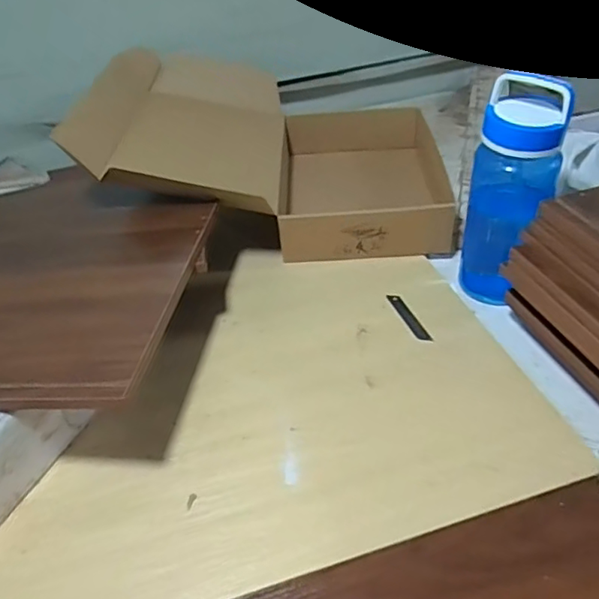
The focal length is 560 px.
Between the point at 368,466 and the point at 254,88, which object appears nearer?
the point at 368,466

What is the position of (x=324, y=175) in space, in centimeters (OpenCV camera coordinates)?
(4.6, -22.7, 103.1)

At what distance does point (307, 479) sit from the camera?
58.7cm

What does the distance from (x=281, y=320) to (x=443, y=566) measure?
0.421 meters

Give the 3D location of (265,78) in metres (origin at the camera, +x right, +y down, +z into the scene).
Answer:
(-0.068, -0.438, 1.119)

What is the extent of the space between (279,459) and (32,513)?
260 millimetres

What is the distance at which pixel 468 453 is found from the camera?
586mm

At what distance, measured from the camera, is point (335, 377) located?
687 millimetres

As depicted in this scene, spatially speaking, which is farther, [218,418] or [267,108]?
[267,108]

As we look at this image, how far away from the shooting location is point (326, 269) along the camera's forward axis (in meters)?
0.853

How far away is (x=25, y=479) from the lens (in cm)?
59.1

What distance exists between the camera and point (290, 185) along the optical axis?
3.407 ft

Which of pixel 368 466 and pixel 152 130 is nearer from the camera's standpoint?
pixel 368 466

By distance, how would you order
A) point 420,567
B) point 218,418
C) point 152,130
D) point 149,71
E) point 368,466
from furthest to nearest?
point 149,71 → point 152,130 → point 218,418 → point 368,466 → point 420,567

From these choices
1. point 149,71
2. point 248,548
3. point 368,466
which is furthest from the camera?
point 149,71

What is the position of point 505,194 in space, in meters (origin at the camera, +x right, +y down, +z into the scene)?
(0.255, -0.129, 0.698)

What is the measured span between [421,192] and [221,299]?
0.389 meters

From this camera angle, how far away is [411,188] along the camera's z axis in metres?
0.968

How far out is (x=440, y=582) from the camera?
1.328 ft

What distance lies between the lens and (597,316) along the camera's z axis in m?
0.560

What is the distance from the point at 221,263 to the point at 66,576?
1.607ft

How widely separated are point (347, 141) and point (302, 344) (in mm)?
531

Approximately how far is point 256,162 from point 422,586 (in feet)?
2.247
